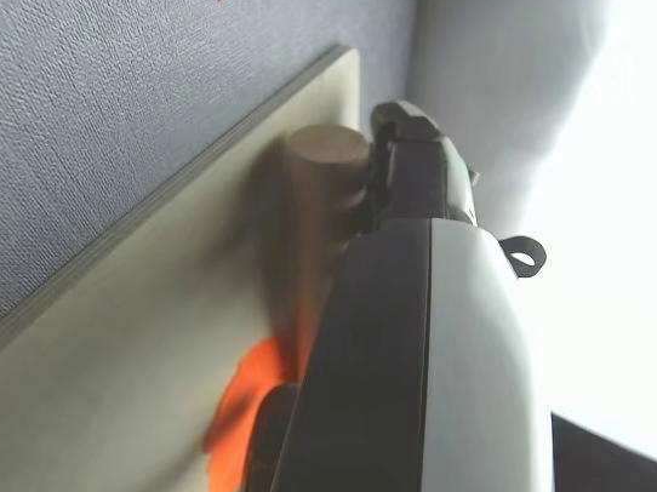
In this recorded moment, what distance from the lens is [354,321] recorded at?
0.065 meters

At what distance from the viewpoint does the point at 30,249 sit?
0.265ft

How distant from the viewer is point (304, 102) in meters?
0.139

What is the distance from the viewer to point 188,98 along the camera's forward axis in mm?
103

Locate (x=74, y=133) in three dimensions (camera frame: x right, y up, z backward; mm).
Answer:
(-50, 22, -81)

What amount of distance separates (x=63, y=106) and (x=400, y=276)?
71 mm

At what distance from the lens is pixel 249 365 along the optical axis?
0.558 feet

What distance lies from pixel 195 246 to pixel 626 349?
1.307 feet

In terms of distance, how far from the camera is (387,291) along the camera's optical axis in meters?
0.068

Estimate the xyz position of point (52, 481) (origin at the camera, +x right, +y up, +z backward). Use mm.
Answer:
(-68, -58, -97)

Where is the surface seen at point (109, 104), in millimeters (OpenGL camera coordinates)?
(-45, 29, -85)

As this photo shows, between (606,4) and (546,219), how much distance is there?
0.143 meters

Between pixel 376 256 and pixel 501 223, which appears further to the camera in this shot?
pixel 501 223

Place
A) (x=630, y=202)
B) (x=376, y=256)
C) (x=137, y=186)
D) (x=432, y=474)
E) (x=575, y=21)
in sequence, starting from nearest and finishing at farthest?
1. (x=432, y=474)
2. (x=376, y=256)
3. (x=137, y=186)
4. (x=575, y=21)
5. (x=630, y=202)

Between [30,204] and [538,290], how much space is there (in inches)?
14.07

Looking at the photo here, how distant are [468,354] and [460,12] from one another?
217 mm

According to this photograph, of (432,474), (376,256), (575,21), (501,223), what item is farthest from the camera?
(501,223)

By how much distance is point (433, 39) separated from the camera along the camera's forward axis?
0.744 ft

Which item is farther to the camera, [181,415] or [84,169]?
[181,415]

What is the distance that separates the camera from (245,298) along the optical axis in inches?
5.83

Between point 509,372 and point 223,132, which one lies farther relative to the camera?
point 223,132

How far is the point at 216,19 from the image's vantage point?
10.1cm

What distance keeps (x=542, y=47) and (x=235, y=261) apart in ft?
0.649
